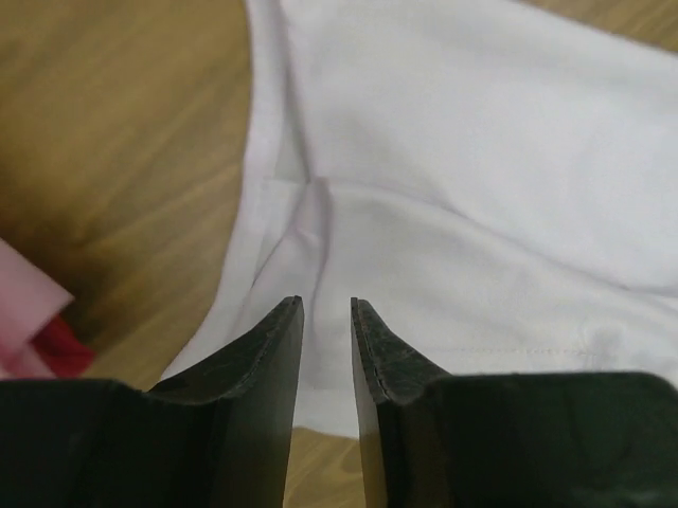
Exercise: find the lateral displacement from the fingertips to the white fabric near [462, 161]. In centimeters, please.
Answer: Right by 5.9 cm.
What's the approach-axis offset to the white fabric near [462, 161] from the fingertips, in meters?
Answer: Roughly 0.068 m.
